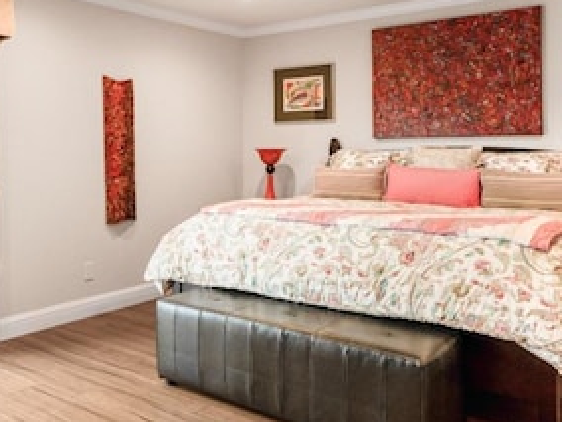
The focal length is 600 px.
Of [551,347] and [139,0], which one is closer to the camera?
[551,347]

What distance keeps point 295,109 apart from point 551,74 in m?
2.08

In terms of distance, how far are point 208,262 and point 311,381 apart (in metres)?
1.02

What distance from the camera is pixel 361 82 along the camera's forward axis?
554cm

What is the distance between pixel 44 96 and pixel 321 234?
7.41 ft

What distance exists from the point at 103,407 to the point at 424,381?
1.52 meters

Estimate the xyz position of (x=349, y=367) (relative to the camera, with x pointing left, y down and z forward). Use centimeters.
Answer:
(-26, 64, 270)

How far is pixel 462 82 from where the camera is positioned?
16.7ft

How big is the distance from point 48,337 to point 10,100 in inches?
65.9

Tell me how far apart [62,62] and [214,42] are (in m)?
1.94

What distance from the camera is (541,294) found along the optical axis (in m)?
2.73

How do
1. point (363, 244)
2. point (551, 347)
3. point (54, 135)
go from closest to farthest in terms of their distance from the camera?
point (551, 347)
point (363, 244)
point (54, 135)

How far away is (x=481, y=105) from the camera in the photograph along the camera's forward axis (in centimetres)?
505

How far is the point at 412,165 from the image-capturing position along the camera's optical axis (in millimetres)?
4932

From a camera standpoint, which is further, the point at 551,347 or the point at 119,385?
the point at 119,385

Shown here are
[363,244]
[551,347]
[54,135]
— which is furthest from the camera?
[54,135]

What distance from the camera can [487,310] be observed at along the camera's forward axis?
9.14ft

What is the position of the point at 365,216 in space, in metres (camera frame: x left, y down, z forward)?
(-0.42, 0.02, 3.37)

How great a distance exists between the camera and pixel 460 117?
5129mm

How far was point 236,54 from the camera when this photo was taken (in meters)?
6.08

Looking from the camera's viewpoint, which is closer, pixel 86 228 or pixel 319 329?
pixel 319 329

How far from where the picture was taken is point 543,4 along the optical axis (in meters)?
4.81

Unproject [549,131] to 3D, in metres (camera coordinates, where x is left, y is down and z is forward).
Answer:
(-1.90, -0.61, 4.90)
